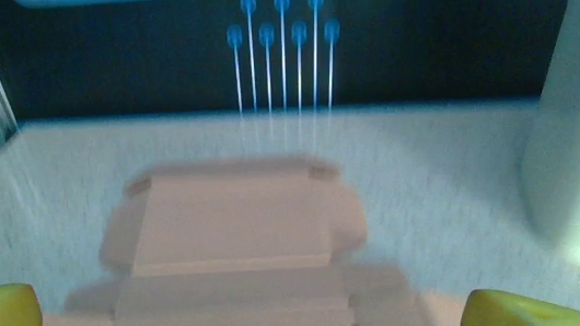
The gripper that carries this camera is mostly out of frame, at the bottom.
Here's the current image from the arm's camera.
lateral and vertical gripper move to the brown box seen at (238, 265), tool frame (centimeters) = left: 0.8 and down: 13.4
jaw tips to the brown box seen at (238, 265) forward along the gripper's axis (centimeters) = 16.6
